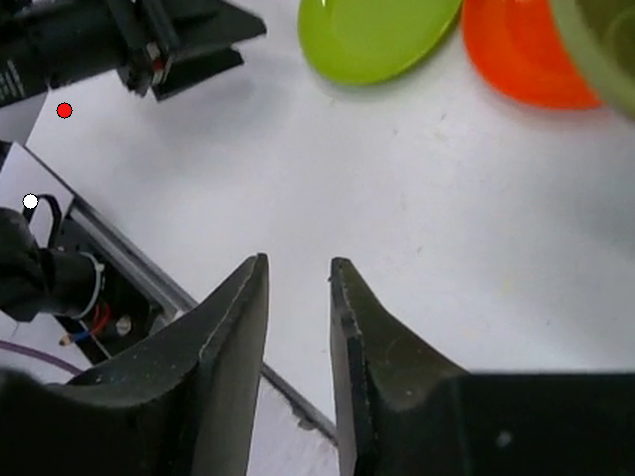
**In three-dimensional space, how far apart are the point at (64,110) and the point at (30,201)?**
12.1cm

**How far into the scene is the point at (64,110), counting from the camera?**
72.5cm

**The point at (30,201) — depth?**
70.5cm

